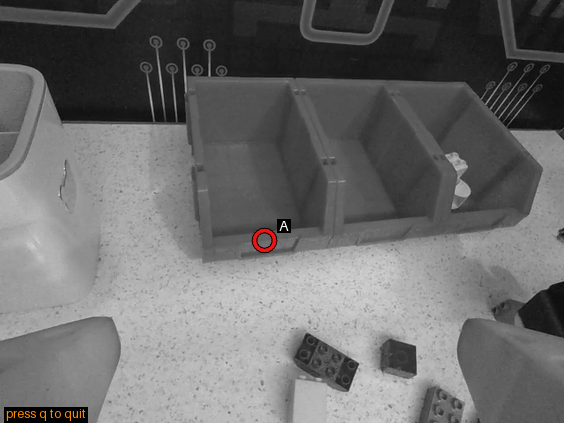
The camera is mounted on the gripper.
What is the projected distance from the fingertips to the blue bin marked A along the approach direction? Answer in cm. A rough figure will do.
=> 26 centimeters.
